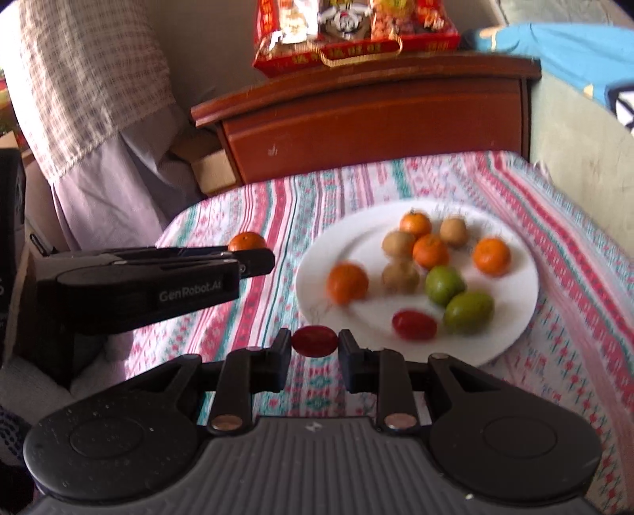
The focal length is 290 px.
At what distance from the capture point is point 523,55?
0.790 ft

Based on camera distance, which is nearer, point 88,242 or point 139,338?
point 139,338

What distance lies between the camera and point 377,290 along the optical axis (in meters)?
0.231

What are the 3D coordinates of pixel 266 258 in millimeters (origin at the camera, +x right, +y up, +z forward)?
(-31, 6, 192)

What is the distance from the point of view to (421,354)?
0.567 feet

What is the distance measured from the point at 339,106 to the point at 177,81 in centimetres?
62.0

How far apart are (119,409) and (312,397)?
0.476ft

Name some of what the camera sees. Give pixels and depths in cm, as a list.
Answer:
- small red tomato [314,340]: 13.7 cm

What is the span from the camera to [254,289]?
27.8 centimetres

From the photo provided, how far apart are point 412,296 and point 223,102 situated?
332 mm

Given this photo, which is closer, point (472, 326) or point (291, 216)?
point (472, 326)

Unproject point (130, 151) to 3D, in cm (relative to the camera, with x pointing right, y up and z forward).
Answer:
(-35.2, 22.3, 45.8)

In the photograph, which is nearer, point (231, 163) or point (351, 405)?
point (351, 405)

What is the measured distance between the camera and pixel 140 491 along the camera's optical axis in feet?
0.105

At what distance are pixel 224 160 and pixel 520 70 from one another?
20.91 inches

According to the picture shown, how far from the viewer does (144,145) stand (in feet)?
1.541

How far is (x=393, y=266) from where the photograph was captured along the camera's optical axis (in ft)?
0.707

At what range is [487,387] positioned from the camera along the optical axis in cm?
6.7
